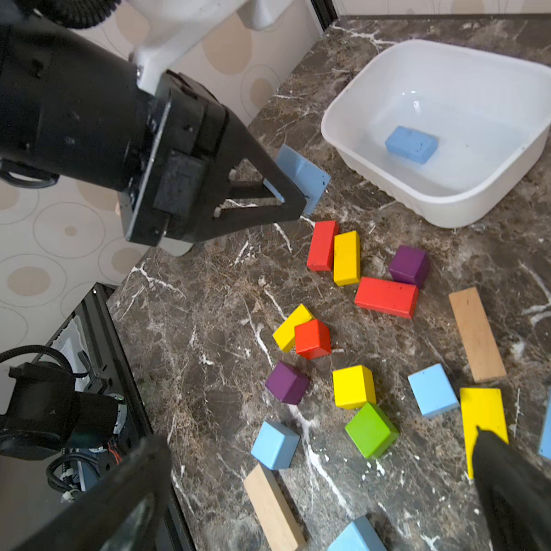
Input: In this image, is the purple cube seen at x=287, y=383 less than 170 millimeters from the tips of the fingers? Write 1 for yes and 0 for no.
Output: 0
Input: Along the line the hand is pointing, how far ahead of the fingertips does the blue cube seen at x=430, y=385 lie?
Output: 126 millimeters.
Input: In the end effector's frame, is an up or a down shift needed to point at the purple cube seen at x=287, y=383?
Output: Down.
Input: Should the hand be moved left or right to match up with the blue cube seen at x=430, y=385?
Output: Right.
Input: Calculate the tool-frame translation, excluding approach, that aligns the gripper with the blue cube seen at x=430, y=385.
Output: Right: 89 millimeters; down: 101 millimeters.
